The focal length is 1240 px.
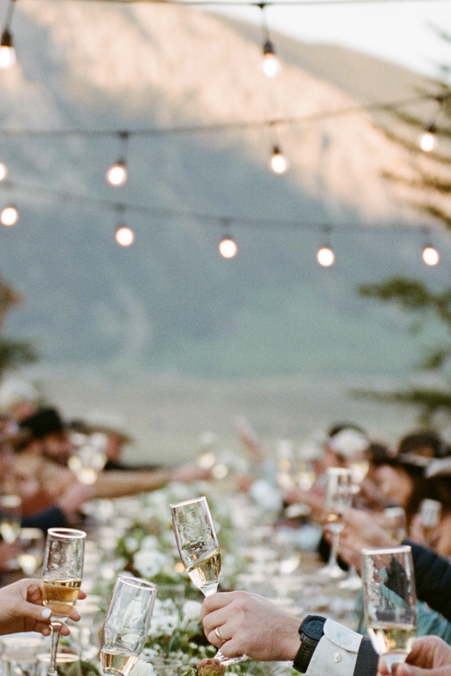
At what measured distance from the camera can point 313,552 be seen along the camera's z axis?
629 centimetres

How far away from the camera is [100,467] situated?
7107 mm

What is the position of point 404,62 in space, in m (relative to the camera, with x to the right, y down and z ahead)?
(9.10, -14.02, 64.64)

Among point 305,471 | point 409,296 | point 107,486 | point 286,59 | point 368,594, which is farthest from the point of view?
point 286,59

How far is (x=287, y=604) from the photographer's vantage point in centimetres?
386

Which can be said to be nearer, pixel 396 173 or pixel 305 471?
pixel 305 471

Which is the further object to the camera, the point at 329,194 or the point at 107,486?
the point at 329,194

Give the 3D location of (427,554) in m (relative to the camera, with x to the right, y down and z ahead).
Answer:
(0.60, 0.64, 3.66)

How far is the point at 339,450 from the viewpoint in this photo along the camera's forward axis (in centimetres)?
730

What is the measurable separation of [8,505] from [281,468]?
269cm

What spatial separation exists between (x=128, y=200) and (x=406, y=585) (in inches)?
2436

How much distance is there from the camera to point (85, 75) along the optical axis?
224ft

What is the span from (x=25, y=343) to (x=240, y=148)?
2013 inches

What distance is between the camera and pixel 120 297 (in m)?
65.2

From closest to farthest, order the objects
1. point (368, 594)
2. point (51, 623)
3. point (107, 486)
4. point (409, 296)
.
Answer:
1. point (368, 594)
2. point (51, 623)
3. point (107, 486)
4. point (409, 296)

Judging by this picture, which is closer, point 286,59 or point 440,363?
point 440,363

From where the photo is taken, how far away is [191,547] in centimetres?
191

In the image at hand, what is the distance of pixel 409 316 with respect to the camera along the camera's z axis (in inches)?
3074

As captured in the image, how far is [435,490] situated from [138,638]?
3.64 m

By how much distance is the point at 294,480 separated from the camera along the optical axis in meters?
7.97

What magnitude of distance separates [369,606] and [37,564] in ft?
9.16

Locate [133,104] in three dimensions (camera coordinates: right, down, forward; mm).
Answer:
(-5114, -12907, 69486)

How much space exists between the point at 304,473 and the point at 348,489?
4.23m
